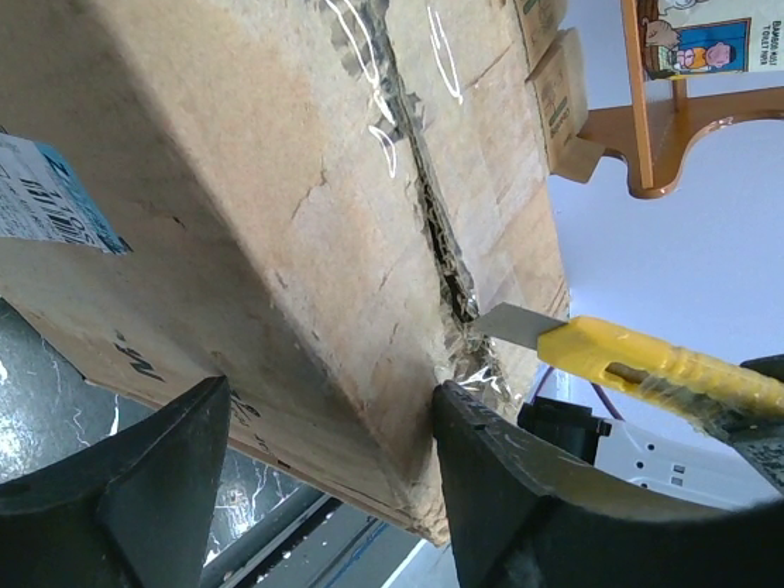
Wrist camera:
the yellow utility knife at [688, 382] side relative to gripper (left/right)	Right.
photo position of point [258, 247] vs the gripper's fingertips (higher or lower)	Higher.
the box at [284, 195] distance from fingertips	6.9 cm.
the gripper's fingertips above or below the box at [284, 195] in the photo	Below.
